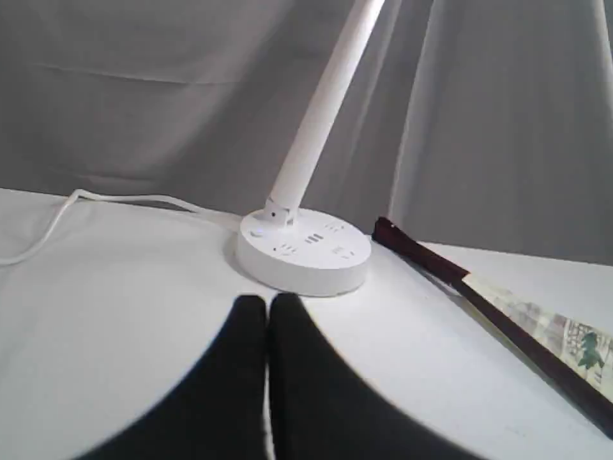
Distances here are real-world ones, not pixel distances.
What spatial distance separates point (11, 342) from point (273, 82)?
1008mm

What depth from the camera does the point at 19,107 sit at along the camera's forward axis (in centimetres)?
130.4

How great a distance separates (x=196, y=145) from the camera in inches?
54.31

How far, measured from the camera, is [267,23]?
50.17 inches

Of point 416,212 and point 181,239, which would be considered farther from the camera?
point 416,212

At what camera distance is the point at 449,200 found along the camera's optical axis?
1.488 m

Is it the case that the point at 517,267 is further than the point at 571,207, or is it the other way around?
the point at 571,207

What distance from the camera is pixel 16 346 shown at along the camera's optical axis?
1.387 feet

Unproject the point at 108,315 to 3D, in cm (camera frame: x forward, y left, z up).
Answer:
(47.8, 16.6, -7.2)

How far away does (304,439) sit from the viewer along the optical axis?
6.6cm

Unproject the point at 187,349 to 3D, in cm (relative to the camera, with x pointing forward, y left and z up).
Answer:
(45.9, 9.5, -9.5)

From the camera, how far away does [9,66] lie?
4.123ft

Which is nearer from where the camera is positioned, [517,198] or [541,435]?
[541,435]

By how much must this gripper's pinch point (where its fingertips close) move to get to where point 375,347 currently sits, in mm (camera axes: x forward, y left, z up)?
(387, -66, -78)

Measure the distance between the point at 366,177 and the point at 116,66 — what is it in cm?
65.5

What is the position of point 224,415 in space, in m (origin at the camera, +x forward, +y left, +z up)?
(0.072, 0.010, -0.023)

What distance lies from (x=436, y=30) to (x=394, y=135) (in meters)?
0.254

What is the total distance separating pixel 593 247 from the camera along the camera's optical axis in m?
1.589

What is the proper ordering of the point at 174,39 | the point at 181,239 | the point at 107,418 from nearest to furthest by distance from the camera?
the point at 107,418, the point at 181,239, the point at 174,39

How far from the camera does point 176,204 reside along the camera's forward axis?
701 millimetres

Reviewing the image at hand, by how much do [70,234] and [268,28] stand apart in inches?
33.08

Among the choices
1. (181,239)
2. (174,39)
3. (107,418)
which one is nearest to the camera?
(107,418)

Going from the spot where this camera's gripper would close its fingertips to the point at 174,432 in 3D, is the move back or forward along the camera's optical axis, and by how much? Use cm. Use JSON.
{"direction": "back", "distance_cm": 5.5}

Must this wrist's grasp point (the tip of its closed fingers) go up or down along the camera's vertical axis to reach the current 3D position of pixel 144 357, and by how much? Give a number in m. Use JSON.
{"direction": "down", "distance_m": 0.075}

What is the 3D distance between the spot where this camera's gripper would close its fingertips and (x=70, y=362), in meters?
0.347

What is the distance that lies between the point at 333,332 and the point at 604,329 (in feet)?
0.943

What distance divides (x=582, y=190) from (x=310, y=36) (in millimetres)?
798
